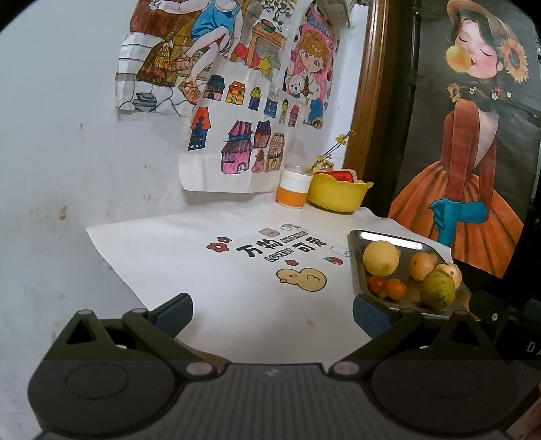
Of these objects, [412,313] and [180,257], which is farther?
[180,257]

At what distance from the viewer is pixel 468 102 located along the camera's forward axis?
2.157ft

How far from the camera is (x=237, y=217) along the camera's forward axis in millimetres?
497

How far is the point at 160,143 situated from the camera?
35.8 cm

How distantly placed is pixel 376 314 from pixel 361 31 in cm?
100.4

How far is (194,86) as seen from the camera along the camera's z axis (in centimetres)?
35.9

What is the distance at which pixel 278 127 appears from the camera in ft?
1.889

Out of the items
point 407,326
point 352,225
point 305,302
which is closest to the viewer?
point 407,326

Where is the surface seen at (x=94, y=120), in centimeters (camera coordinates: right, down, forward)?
(-24.5, -15.7, 25.2)

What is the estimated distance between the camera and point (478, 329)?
0.065m

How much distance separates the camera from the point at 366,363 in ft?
0.197

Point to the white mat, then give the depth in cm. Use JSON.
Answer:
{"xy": [203, 264], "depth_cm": 30.0}

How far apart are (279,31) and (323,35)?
0.752ft

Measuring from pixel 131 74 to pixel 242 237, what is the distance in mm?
315

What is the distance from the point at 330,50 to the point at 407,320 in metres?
0.831

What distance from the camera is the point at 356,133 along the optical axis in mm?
780

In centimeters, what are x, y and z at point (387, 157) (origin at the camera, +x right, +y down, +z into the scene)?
(47.7, -31.9, 92.4)

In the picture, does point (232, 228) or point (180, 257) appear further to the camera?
point (232, 228)
